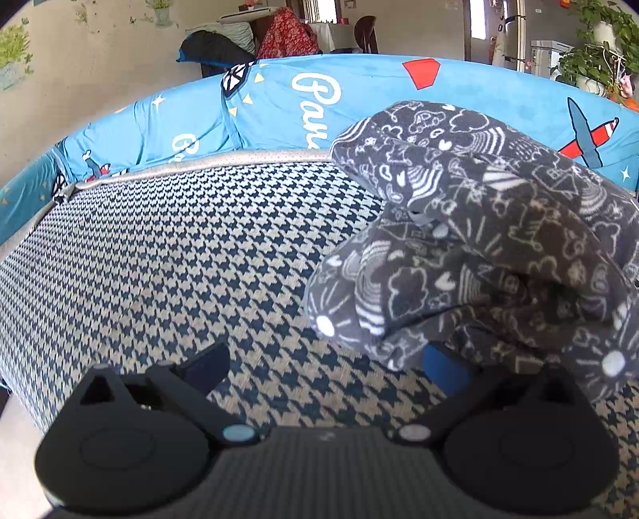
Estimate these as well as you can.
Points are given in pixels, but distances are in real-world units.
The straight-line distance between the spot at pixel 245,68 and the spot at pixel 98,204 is 427 mm.
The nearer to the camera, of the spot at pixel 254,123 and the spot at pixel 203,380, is the spot at pixel 203,380.
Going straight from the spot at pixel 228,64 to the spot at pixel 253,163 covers 1671 mm.
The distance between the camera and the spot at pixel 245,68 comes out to 429 mm.
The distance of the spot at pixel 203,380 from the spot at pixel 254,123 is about 475 mm.
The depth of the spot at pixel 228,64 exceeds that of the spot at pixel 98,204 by 1013 mm.
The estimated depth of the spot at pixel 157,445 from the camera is 49 mm.
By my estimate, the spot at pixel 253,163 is 473 mm from the camera.
